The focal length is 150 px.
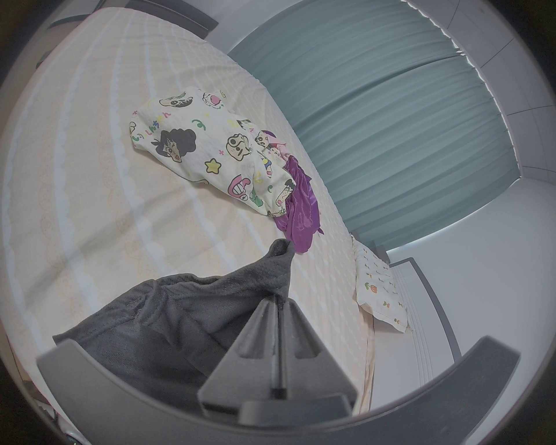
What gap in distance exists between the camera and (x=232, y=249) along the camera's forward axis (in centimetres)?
21.2

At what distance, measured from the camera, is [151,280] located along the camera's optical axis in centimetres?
11.0

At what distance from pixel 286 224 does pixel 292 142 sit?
0.706 metres

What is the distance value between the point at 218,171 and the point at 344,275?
0.651 m

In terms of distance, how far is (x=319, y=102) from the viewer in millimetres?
1209

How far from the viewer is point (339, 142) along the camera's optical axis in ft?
4.260

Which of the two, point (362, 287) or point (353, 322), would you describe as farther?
point (362, 287)

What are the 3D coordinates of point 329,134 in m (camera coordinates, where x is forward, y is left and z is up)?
(1.309, -0.515, 0.865)

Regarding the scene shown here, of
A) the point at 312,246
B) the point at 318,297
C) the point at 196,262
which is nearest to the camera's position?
the point at 196,262

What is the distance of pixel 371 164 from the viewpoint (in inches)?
49.15

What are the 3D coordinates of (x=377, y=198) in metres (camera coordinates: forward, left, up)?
(1.320, -0.991, 0.238)

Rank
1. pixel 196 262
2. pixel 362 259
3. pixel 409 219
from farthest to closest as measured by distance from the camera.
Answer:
pixel 409 219
pixel 362 259
pixel 196 262

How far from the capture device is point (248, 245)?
24.0cm

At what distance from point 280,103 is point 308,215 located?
5.175ft

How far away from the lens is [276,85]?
50.30 inches

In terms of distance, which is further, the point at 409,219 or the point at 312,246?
the point at 409,219

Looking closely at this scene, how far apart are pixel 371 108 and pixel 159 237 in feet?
5.801

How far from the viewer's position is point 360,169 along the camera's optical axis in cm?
130.1

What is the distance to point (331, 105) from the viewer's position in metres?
1.192

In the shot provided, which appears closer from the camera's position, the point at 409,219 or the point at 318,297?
the point at 318,297

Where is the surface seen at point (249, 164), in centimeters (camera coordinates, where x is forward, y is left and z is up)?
(22.6, 4.5, 9.2)

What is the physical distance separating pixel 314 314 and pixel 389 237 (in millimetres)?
1546

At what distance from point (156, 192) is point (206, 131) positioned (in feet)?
0.343
